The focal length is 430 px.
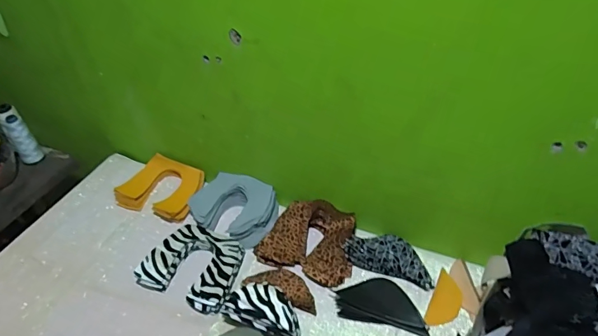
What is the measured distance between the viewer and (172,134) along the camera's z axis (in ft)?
2.829

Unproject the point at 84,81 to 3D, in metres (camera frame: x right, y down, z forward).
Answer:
(-0.437, -0.177, 0.882)

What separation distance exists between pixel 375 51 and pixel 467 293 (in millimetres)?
398

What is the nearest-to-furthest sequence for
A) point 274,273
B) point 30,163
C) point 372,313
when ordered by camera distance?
point 372,313 → point 274,273 → point 30,163

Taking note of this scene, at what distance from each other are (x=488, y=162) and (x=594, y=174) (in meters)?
0.133

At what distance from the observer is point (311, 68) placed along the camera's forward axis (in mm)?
630

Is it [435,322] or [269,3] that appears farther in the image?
[435,322]

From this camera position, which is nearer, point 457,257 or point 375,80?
point 375,80

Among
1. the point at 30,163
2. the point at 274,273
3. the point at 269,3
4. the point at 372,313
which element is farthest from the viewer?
the point at 30,163

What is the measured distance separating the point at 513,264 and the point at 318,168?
13.07 inches

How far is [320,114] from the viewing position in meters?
0.674

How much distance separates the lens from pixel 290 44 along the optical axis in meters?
0.612

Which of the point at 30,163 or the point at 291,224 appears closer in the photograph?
the point at 291,224

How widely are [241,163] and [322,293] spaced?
29.7 centimetres

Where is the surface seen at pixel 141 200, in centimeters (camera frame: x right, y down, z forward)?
(-31.2, 6.4, 85.4)

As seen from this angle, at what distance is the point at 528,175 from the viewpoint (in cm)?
63.0

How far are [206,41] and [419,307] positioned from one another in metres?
0.525

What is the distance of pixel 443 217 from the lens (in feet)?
2.296

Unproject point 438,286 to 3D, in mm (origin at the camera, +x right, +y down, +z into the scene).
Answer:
(222, 189, 689)

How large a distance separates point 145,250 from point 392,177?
0.443 meters

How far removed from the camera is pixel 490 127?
62.0 centimetres

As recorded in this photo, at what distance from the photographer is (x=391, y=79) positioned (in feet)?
2.044

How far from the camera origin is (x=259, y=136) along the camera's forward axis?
762 millimetres
